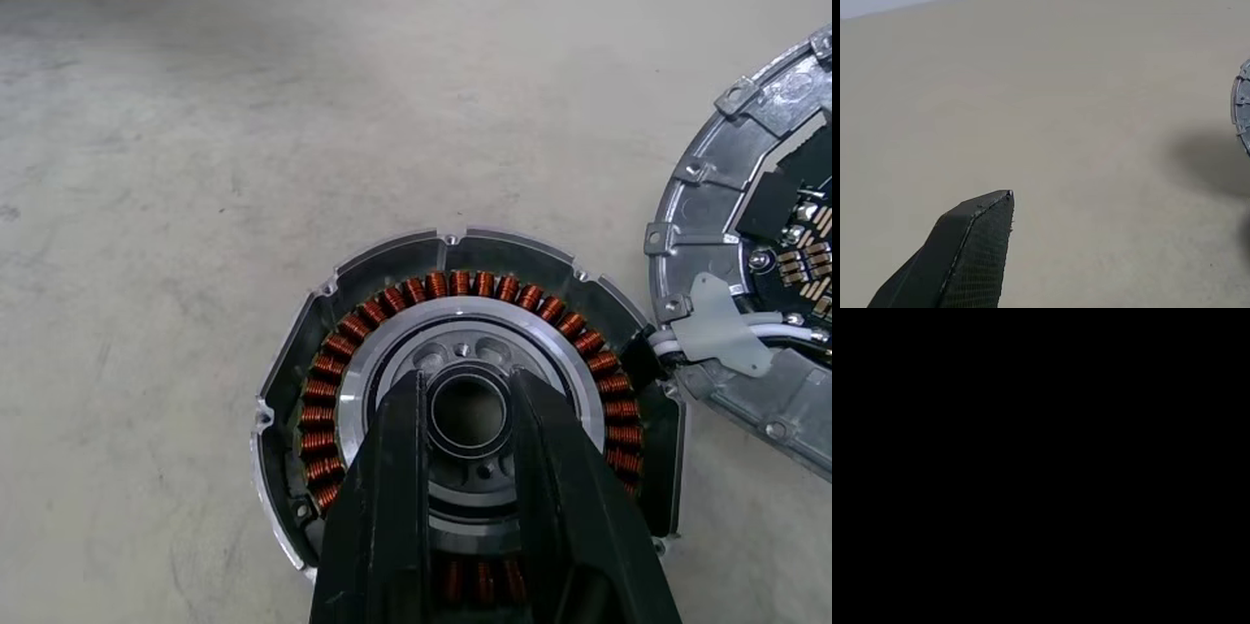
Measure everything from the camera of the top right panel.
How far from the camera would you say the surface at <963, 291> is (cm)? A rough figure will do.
7 cm.
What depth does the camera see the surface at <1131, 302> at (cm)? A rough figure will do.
20 cm.
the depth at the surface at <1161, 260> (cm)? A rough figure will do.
22 cm.
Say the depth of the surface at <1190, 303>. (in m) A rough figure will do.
0.20 m.
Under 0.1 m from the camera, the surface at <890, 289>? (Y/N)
Y.
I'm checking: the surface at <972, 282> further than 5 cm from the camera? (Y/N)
Y.
